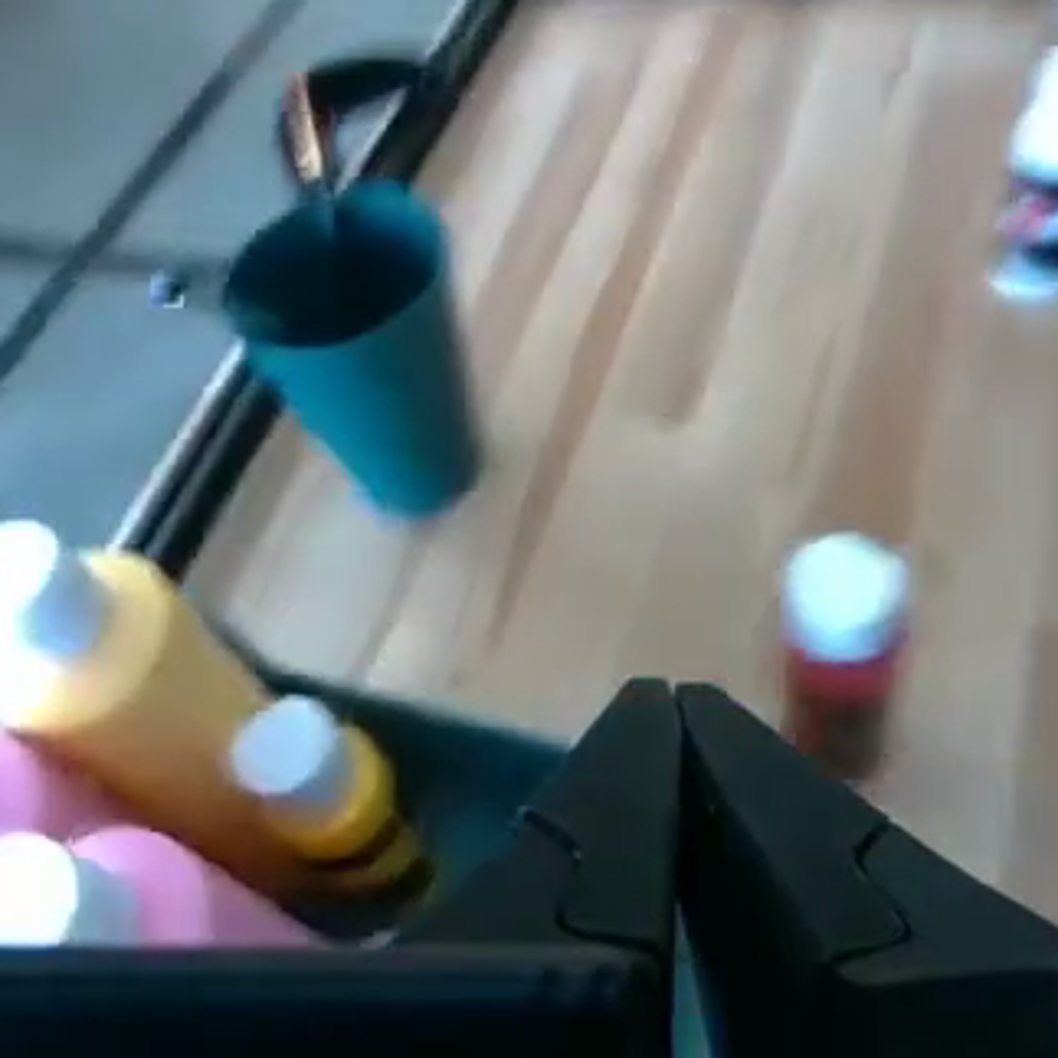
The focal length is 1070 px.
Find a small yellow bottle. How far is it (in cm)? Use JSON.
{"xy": [312, 771], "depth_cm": 26.0}
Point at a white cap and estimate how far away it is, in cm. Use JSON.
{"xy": [843, 578], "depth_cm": 26.5}
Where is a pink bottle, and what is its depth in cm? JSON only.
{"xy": [106, 889], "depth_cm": 19.4}
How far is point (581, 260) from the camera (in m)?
0.499
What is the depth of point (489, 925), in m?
0.060
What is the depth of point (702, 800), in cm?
8.5
